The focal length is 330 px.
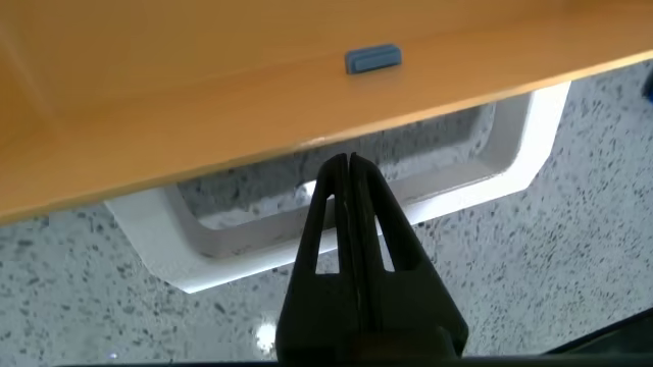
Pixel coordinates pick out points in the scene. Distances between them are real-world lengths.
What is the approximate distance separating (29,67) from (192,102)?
45 millimetres

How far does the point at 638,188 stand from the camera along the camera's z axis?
0.204m

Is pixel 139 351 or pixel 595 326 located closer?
pixel 139 351

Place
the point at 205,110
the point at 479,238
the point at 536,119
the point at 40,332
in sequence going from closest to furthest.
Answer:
the point at 205,110
the point at 536,119
the point at 40,332
the point at 479,238

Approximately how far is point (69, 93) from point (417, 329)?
112 mm

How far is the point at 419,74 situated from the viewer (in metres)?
0.089

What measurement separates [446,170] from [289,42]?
0.288ft

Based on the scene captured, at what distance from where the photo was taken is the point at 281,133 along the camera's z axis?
72 mm

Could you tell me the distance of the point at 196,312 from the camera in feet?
0.506

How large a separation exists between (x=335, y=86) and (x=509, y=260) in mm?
175

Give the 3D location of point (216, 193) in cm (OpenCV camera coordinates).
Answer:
(-4.1, 0.4, 13.1)

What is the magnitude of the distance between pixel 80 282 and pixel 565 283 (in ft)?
0.951

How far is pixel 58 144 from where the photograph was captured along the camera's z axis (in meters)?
0.081

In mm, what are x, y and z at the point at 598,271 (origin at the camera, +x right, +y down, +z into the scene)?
(201, 65, 235)

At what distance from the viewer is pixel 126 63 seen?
0.098 meters

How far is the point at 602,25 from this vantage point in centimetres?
10.2

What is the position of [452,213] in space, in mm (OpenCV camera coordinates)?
(69, 16, 170)

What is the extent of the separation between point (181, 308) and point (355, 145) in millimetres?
108

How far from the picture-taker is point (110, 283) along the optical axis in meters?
0.136

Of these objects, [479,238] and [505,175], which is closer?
[505,175]

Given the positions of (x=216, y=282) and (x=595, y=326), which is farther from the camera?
(x=595, y=326)

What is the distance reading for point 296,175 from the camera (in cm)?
13.7

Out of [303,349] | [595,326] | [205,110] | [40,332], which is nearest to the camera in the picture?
[303,349]
